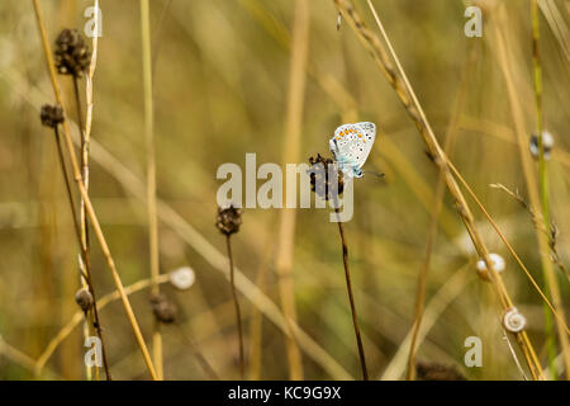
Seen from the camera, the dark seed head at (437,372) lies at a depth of 0.264 m.
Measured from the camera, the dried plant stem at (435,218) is 0.215 m away.
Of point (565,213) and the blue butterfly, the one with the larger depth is point (565,213).
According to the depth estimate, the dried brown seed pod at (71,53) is 0.244 m from the camera.
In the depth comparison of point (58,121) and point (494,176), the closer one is point (58,121).
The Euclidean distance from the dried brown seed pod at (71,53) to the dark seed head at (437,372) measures 0.157 m.
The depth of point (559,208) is 0.331 m.
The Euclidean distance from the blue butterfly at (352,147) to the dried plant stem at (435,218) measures 0.033 m.
